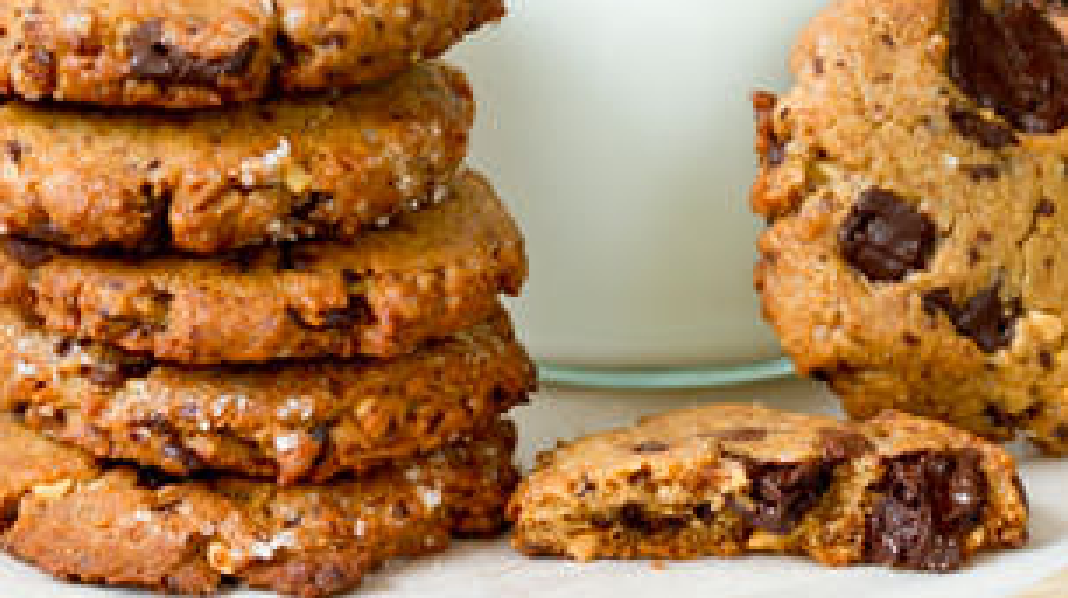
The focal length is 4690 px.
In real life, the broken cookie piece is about 0.065 meters long.
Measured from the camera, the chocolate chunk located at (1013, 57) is 0.641 meters away.
